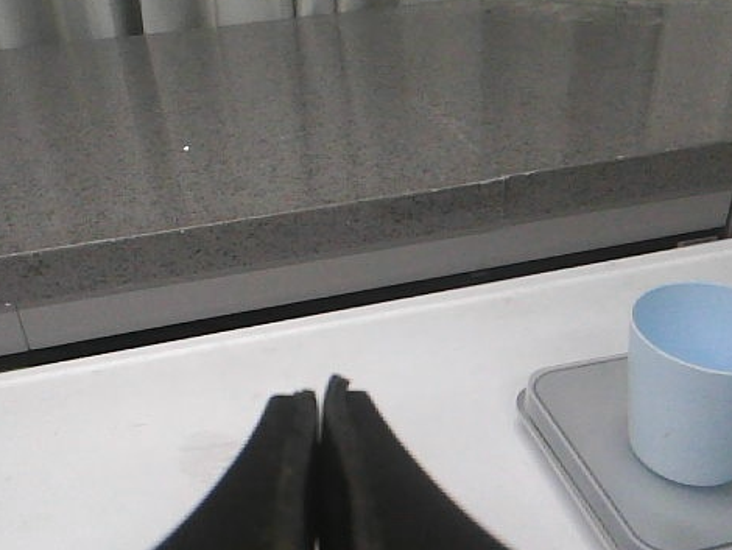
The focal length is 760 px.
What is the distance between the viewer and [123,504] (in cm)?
44.4

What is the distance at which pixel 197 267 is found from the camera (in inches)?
21.67

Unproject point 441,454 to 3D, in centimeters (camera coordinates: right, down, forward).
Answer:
(4.6, 10.9, 47.3)

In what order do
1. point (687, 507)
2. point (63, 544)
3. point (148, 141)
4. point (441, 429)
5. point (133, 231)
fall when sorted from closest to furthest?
point (687, 507)
point (63, 544)
point (441, 429)
point (133, 231)
point (148, 141)

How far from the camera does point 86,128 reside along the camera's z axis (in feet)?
2.36

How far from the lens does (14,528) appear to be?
42.9cm

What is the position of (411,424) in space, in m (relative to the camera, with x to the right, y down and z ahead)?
(0.029, 0.096, 0.497)

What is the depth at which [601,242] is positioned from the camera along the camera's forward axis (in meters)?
0.66

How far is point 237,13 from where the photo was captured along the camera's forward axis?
108.2 cm

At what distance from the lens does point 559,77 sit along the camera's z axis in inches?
31.15

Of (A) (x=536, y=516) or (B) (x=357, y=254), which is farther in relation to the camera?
(B) (x=357, y=254)

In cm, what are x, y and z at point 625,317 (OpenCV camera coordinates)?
(19.5, 3.2, 59.4)

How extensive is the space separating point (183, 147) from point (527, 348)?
0.34 metres

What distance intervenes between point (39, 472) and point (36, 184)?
0.25 meters

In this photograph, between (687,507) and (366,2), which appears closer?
(687,507)

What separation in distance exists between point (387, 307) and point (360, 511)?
0.53 m

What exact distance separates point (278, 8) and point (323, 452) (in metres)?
1.07

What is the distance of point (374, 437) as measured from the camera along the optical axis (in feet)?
0.34

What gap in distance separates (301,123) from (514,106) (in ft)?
0.65

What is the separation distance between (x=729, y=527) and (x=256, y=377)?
30.1cm

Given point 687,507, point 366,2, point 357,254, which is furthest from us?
point 366,2

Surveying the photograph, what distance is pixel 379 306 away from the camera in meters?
0.61
